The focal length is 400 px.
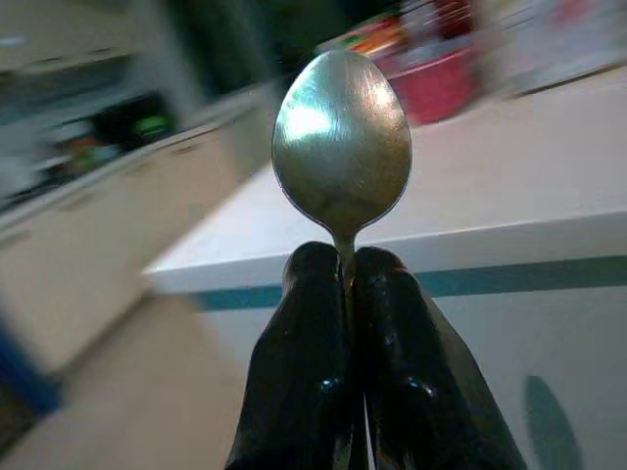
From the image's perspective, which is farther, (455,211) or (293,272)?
(455,211)

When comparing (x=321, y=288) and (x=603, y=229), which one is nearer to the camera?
(x=321, y=288)

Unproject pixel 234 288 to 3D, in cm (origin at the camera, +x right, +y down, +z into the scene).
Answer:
(-7.1, 5.3, 36.3)

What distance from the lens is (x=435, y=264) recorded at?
0.26 m

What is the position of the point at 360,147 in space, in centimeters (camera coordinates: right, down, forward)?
(1.3, -2.3, 11.0)

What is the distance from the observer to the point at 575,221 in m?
0.23

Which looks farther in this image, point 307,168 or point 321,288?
point 307,168

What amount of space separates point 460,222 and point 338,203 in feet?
0.64

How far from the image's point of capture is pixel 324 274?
81mm

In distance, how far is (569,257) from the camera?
0.22 metres

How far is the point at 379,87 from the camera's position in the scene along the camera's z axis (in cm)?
11.2

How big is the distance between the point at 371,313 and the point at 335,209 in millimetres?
44

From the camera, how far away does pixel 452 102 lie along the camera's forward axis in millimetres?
501

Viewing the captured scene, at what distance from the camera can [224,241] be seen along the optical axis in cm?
42.0

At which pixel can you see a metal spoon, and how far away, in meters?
[342, 146], 0.109 meters

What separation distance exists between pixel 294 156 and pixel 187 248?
14.31 inches

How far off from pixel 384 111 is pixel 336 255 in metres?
0.04

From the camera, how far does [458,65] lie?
0.48 metres
